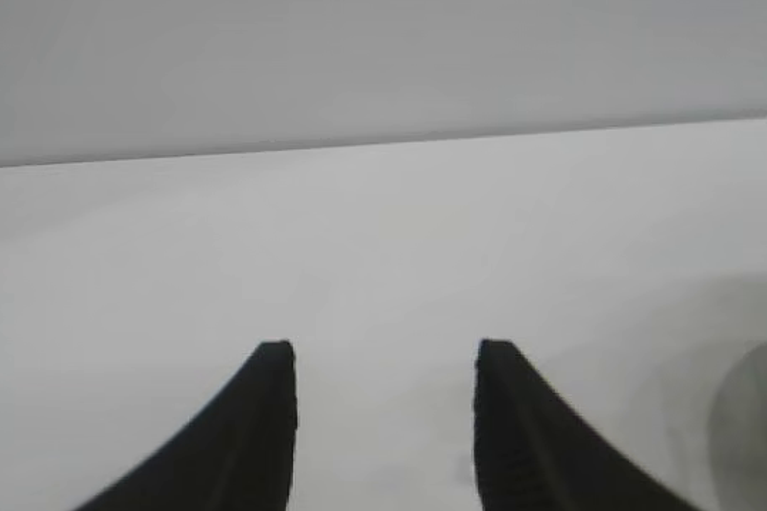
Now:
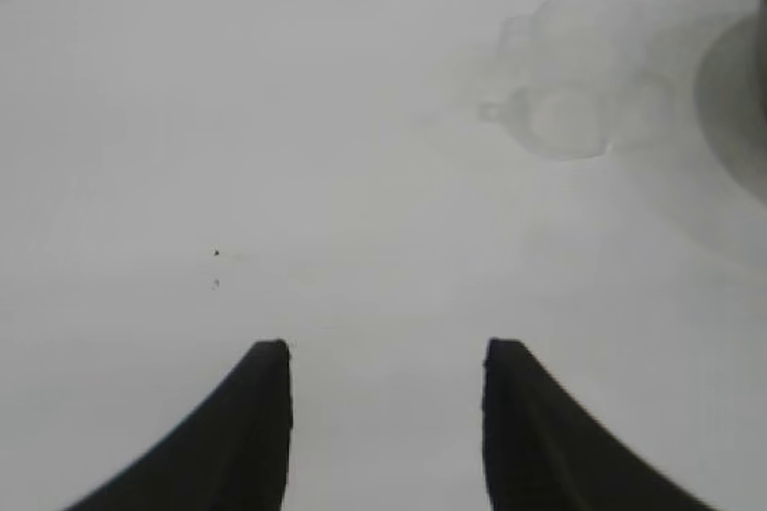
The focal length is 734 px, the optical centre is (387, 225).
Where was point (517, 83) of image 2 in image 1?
hidden
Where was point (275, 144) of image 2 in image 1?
out of view
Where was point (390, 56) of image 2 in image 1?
[344, 393]
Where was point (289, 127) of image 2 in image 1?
hidden
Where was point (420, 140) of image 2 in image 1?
out of view
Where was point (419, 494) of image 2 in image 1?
out of view
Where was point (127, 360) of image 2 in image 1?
out of view
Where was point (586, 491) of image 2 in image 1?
on the gripper
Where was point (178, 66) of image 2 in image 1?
[85, 398]
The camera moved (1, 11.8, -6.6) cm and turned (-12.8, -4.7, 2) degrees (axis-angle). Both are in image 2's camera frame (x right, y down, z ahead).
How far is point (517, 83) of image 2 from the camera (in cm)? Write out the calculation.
In image 1: hidden, so can't triangulate
Estimated depth ~ 48.5 cm
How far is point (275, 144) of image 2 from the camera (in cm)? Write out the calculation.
In image 1: out of view, so can't triangulate
Estimated depth ~ 46.9 cm
